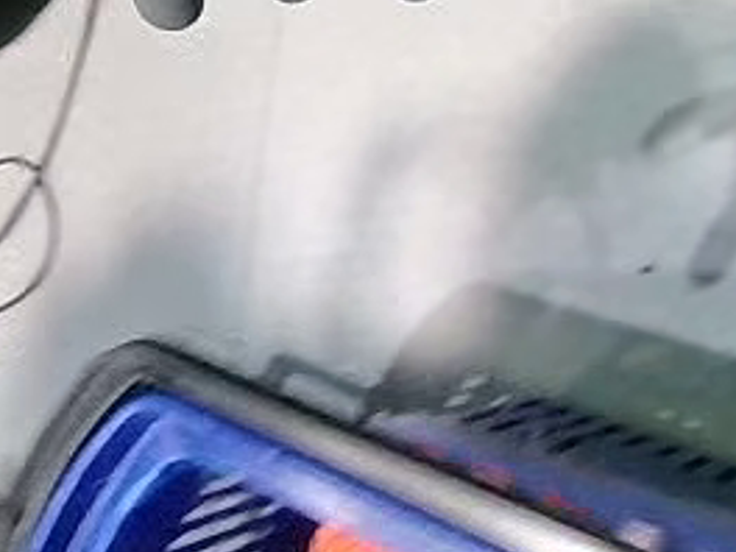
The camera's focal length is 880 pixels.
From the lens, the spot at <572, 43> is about 587 mm away.
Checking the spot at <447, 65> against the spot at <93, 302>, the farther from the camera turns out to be the spot at <93, 302>.
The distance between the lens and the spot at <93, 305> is 791 mm.
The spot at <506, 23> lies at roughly 610 mm from the camera.
